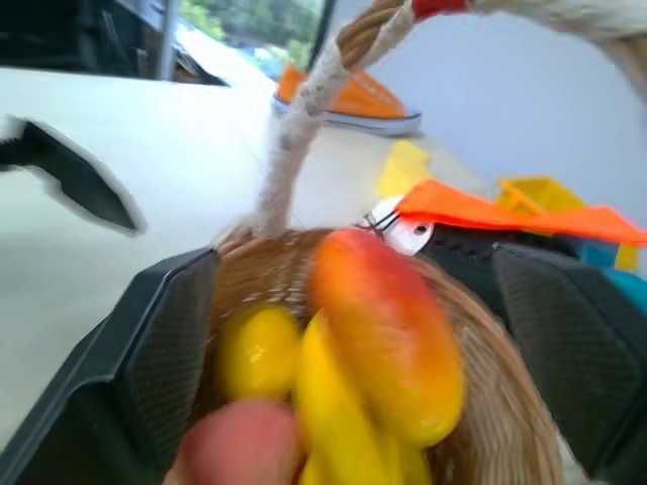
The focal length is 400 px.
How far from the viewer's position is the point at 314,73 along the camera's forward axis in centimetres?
15.7

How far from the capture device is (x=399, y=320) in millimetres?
168

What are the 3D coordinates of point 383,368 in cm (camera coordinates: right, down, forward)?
(2.7, 5.2, 16.5)

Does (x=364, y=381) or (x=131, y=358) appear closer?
(x=131, y=358)

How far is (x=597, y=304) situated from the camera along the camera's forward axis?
0.066m

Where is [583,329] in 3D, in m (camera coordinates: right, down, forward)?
(0.045, 0.015, 0.067)

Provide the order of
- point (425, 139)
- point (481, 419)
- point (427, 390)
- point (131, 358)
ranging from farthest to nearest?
1. point (425, 139)
2. point (481, 419)
3. point (427, 390)
4. point (131, 358)

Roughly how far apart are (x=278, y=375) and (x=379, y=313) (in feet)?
0.254

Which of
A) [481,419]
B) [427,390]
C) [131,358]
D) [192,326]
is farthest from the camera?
[481,419]

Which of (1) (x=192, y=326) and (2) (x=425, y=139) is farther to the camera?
(2) (x=425, y=139)

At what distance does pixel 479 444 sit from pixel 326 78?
19.9 centimetres

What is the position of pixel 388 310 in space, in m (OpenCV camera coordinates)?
(0.030, 0.029, 0.171)

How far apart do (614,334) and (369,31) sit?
0.396 ft

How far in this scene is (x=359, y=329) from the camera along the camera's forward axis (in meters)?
0.175

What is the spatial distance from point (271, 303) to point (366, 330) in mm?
89

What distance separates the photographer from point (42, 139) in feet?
0.611

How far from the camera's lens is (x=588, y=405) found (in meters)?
0.067

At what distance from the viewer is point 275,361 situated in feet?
0.715

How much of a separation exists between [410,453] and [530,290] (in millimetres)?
121

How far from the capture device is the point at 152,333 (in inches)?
2.48

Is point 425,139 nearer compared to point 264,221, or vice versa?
point 264,221

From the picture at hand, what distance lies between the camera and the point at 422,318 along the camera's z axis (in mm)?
171
